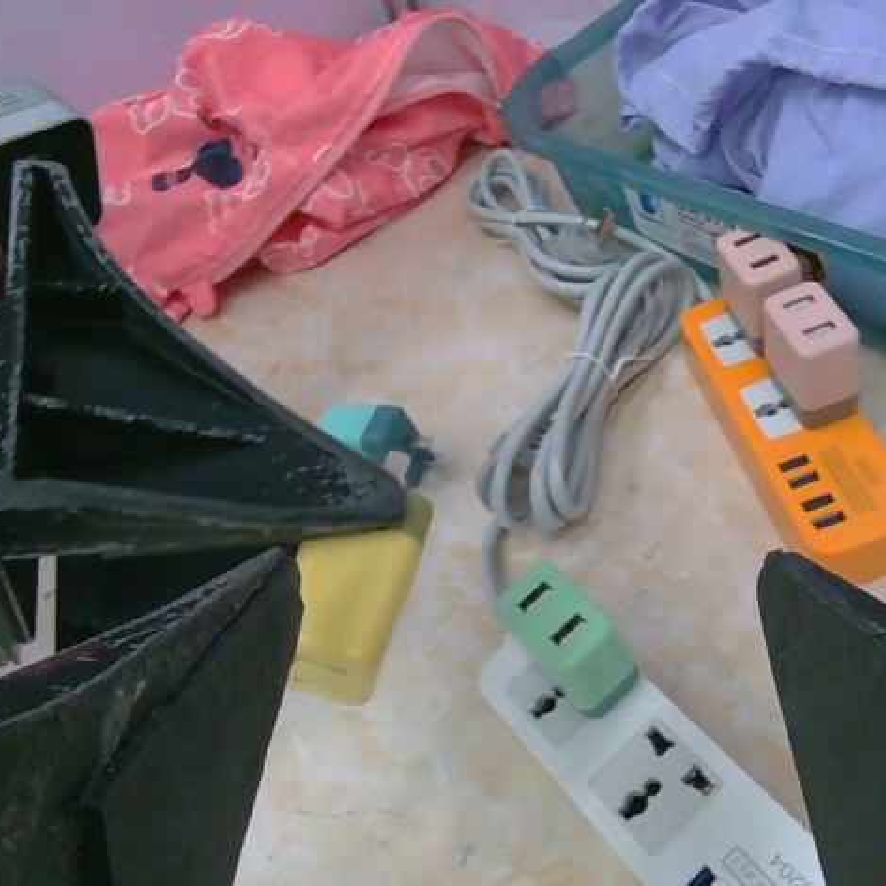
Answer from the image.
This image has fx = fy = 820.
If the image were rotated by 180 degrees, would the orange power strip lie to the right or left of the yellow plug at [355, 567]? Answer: left
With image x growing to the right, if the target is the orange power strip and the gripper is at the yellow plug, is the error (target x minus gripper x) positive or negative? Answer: positive
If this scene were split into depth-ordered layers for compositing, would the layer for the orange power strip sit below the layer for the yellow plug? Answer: yes
